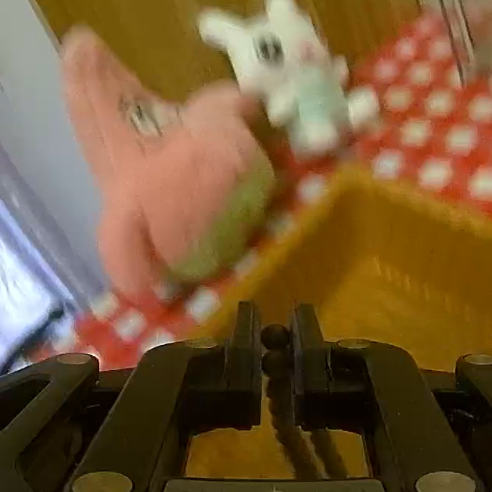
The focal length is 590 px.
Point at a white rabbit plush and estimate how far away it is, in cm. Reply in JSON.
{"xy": [281, 61], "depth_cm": 58.6}
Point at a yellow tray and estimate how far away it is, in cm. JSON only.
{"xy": [402, 266], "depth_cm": 41.0}
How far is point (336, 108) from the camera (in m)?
0.608
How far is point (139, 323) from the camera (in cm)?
53.4
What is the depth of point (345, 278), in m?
0.417
